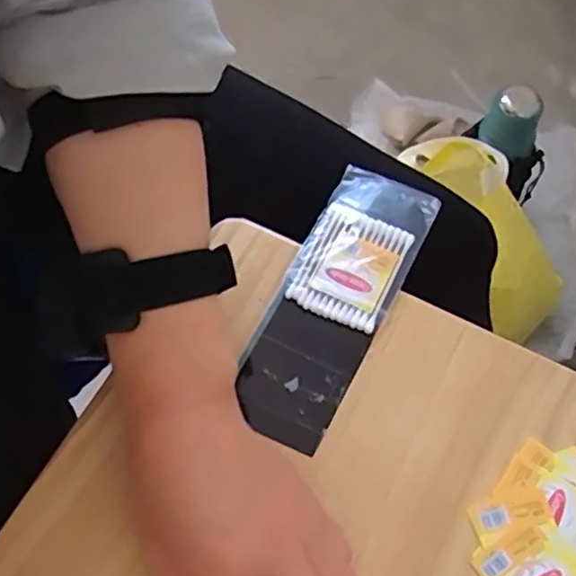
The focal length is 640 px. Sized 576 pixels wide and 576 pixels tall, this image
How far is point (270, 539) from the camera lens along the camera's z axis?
264 millimetres

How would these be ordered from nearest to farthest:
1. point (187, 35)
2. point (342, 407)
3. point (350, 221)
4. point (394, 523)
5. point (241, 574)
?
point (241, 574), point (187, 35), point (394, 523), point (342, 407), point (350, 221)

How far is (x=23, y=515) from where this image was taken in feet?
1.062

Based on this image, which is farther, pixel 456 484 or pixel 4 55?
pixel 456 484

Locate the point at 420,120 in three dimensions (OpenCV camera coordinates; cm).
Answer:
(22.7, -28.2, 107.1)

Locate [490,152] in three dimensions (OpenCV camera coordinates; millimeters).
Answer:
(220, -147, 680)

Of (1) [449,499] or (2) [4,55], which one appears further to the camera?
(1) [449,499]

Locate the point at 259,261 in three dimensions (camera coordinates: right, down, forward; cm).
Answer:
(-1.6, -1.5, 38.2)

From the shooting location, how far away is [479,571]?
0.302 metres

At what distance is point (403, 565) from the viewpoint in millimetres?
302

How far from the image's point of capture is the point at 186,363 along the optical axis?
0.285 m

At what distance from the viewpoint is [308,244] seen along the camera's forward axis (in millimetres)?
387

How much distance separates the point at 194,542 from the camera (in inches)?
10.02

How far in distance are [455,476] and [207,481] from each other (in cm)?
13.4

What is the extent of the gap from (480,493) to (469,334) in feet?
0.295

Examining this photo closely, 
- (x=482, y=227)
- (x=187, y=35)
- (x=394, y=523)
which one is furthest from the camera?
(x=482, y=227)

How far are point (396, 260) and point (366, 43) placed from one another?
1.040m

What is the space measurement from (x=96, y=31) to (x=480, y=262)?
1.183ft

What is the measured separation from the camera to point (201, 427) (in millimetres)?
280

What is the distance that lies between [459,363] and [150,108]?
20.9cm

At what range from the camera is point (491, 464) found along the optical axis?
0.327 meters

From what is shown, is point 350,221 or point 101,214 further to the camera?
point 350,221

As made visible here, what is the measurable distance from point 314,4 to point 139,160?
121.8 centimetres
